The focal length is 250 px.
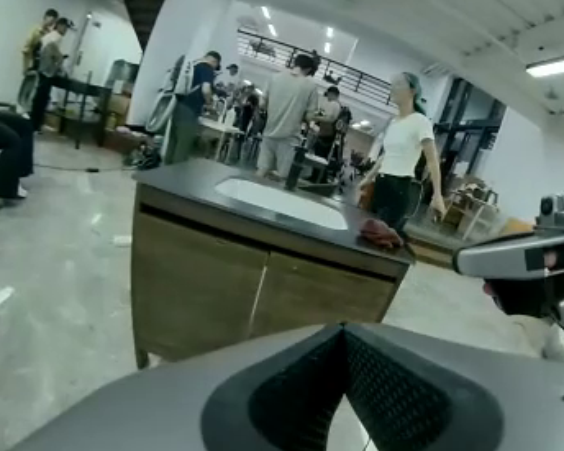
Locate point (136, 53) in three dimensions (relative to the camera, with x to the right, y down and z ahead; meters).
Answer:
(-3.061, -3.278, 4.122)

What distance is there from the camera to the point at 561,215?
14.0cm

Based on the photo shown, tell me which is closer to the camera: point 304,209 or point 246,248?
point 246,248

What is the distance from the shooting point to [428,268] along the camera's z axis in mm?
2700

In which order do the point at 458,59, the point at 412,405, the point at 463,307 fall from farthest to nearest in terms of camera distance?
the point at 458,59
the point at 463,307
the point at 412,405

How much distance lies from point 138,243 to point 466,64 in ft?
13.440

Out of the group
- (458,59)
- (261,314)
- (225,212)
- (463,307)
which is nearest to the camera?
(225,212)

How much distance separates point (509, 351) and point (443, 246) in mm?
1970

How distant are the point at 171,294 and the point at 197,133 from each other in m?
2.601

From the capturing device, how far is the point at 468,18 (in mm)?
1593

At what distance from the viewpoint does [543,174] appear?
2.482 metres

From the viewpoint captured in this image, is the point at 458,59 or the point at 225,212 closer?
the point at 225,212

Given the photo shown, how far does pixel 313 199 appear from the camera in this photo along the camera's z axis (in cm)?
99.6

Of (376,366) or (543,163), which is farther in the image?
(543,163)

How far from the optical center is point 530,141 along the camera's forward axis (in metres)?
2.766

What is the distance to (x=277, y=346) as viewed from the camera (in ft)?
0.289

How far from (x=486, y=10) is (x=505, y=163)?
3.026m

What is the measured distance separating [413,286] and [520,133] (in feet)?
12.440

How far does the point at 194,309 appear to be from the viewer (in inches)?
30.45

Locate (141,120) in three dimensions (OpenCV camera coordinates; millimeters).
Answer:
(-2162, -1505, 3446)

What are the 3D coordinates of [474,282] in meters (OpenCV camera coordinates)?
(2.418, 0.810, 2.571)

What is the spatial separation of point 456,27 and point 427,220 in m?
3.317

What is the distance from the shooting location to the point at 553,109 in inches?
84.25
